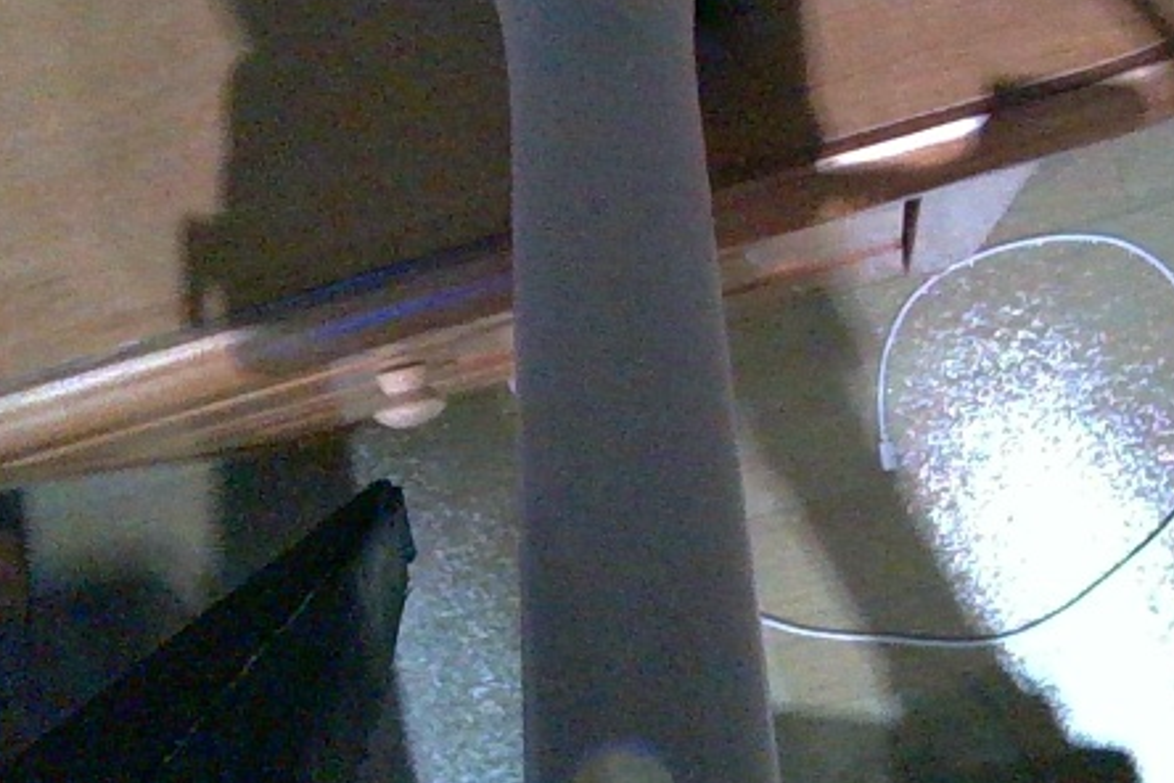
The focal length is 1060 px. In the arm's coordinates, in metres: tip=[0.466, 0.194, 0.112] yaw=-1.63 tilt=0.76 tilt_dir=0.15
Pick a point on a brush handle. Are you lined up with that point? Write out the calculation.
Brush handle: pixel (598, 305)
Going straight down, the gripper lands at: (924, 519)
Gap right in the image ≈ -0.022 m
Gap up in the image ≈ 0.022 m
Image right, in the arm's axes = (cos(yaw), sin(yaw)) = (cos(-1.63), sin(-1.63)) = (-0.059, -0.998)
Image up, in the arm's axes = (-sin(yaw), cos(yaw)) = (0.998, -0.059)
Move = gap right × image right + gap up × image up = -0.022 × (-0.059, -0.998) + 0.022 × (0.998, -0.059) = (0.023, 0.021) m
New position = tip + move = (0.466, 0.194) + (0.023, 0.021) = (0.489, 0.215) m
Length of the move = √(0.023² + 0.021²) = 0.031 m
Lined up (within 0.02 m)? 0.031 ≥ 0.02, so no
